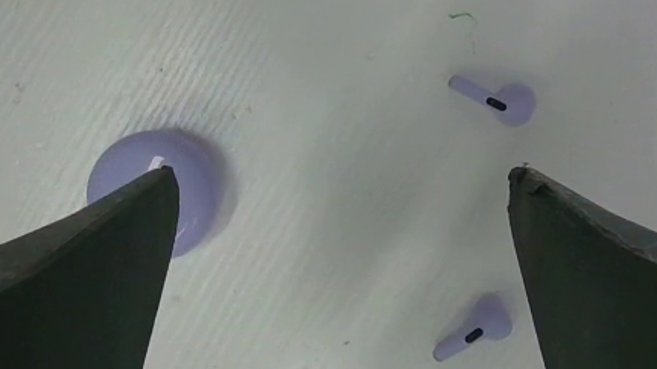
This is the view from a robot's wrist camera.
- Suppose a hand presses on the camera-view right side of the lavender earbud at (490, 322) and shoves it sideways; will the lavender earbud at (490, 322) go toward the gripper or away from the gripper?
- Toward the gripper
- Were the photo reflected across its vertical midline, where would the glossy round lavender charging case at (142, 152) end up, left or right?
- Right
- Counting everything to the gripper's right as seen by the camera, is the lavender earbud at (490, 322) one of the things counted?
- Yes
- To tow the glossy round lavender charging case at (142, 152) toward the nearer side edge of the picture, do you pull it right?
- No
